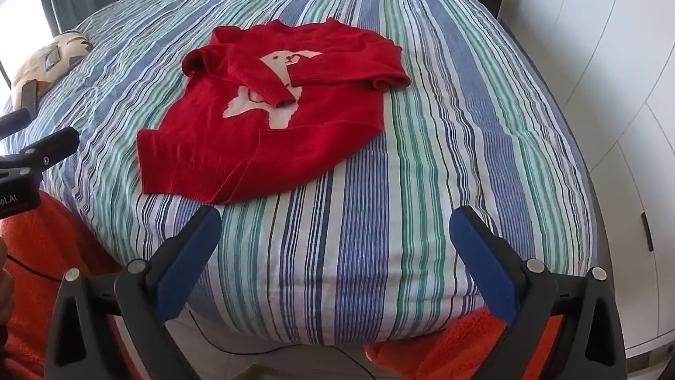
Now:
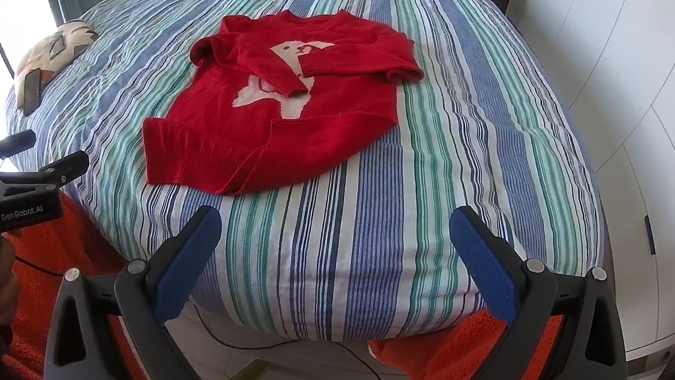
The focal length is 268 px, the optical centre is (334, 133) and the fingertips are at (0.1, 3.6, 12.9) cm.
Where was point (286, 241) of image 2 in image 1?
[275, 247]
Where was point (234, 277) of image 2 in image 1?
[226, 283]
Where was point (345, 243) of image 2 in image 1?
[331, 249]
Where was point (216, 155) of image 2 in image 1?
[206, 166]
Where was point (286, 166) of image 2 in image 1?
[273, 176]
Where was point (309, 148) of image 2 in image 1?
[295, 157]
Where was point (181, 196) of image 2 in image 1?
[175, 205]
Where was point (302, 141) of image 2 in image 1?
[289, 151]
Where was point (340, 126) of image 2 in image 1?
[327, 134]
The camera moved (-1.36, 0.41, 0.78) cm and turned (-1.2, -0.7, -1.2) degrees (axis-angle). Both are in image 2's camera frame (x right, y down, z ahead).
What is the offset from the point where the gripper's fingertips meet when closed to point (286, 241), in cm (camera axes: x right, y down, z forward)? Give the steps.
Match in image 1: (275, 247)
Lens distortion: small
Without the rotation = (275, 247) rotated by (1.2, 0.7, 1.2) degrees = (277, 239)
Disparity in x = 277 - 286 = -9 px, too small to triangulate
Estimated depth ≈ 26.5 cm
Right of the camera ≈ -5.1 cm
Down from the camera ≈ 11.4 cm
From the fingertips = (right, down, depth) - fingertips = (-5.1, 11.4, 26.5) - (0.1, 3.6, 12.9) = (-5.2, 7.8, 13.6) cm
Between the fingers? no
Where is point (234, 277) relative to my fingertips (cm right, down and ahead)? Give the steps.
Match in image 1: (226, 283)
Lens distortion: too large to triangulate
Estimated depth ≈ 25.3 cm
Right of the camera ≈ -11.2 cm
Down from the camera ≈ 16.1 cm
From the fingertips = (right, down, depth) - fingertips = (-11.2, 16.1, 25.3) - (0.1, 3.6, 12.9) = (-11.3, 12.5, 12.4) cm
Between the fingers? no
